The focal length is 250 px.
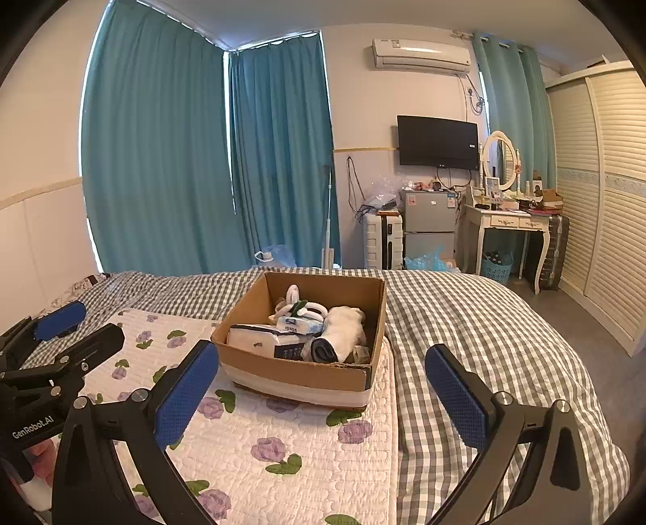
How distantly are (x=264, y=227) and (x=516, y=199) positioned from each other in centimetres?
224.1

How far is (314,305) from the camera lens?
424 millimetres

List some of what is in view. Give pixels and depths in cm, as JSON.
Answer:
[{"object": "white plush toy", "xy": [345, 327], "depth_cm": 37.5}, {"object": "brown cardboard box", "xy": [299, 372], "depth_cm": 26.5}, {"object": "tissue pack", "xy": [301, 323], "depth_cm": 36.1}, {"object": "grey checked cover", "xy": [485, 323], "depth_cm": 37.6}, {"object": "small fridge", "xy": [428, 226], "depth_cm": 162.9}, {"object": "white dressing table", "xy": [509, 222], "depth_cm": 142.7}]

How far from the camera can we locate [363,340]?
37.7 centimetres

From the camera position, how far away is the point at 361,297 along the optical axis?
0.413 metres

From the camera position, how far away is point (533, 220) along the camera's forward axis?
1.362 m

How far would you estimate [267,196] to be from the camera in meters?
2.144

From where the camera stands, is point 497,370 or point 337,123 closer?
point 497,370

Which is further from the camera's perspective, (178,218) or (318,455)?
(178,218)

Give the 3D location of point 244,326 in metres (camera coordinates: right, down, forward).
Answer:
(-0.106, 0.074, 0.325)

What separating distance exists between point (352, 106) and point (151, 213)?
170.9 centimetres

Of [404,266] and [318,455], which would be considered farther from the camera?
[404,266]

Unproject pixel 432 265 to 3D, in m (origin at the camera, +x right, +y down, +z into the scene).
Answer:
(0.666, -0.041, 1.405)

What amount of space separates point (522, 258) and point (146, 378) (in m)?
2.597

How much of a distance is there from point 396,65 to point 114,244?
233.9cm

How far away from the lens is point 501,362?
0.959ft

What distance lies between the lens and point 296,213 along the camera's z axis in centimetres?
215.9

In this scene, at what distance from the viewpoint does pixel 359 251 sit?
216.7cm
